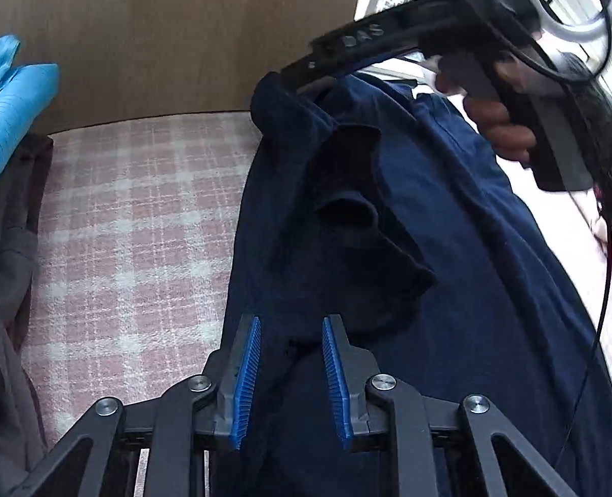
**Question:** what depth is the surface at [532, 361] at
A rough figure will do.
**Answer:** Maybe 19 cm.

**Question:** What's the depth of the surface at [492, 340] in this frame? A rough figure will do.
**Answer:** About 20 cm from the camera.

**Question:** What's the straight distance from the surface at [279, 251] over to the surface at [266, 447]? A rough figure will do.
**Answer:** I'd say 11 cm.

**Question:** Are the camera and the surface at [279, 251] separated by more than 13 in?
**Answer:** No.

